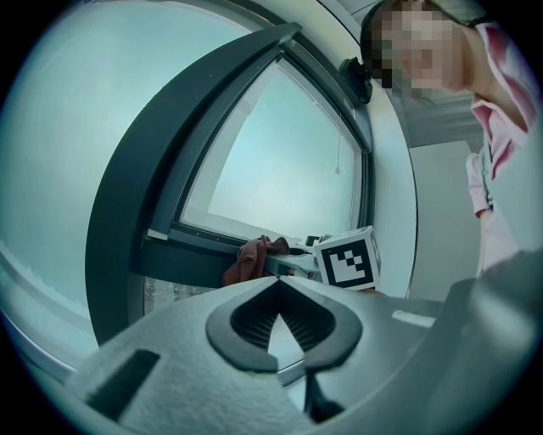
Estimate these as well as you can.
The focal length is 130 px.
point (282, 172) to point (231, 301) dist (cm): 38.4
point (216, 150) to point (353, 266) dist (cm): 35.3
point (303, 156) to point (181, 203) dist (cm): 42.7
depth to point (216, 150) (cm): 28.2
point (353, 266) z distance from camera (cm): 12.5
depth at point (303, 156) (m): 0.458
